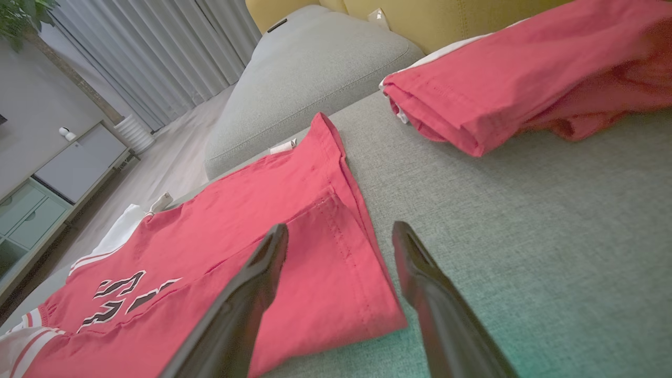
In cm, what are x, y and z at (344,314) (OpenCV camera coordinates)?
(0.4, 5.1, 12.6)

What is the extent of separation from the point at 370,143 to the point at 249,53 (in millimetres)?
3712

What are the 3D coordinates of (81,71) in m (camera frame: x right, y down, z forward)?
(-2.840, -1.547, 2.732)

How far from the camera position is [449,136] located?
0.497 ft

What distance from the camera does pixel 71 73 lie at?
8.241 feet

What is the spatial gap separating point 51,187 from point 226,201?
2.519 meters

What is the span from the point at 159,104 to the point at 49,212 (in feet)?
7.319

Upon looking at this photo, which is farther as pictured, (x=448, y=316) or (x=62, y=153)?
(x=62, y=153)

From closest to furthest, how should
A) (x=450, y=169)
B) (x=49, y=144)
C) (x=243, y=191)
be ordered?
(x=450, y=169)
(x=243, y=191)
(x=49, y=144)

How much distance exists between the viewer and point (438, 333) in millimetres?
65

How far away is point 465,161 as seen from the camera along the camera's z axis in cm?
16.8

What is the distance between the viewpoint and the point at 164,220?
0.299 m

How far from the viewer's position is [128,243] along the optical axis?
0.297m

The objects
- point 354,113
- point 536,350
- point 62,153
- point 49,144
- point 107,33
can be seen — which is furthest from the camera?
point 107,33

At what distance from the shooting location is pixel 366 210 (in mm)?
170

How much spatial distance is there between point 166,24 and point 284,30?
252.4 centimetres

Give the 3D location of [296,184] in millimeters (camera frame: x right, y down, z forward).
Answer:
(-34, -22, 226)

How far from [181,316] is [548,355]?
0.199 m

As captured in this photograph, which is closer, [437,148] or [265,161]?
[437,148]

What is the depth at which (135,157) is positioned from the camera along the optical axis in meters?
2.760

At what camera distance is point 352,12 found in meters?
1.172

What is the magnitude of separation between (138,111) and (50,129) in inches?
49.74

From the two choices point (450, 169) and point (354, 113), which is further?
point (354, 113)
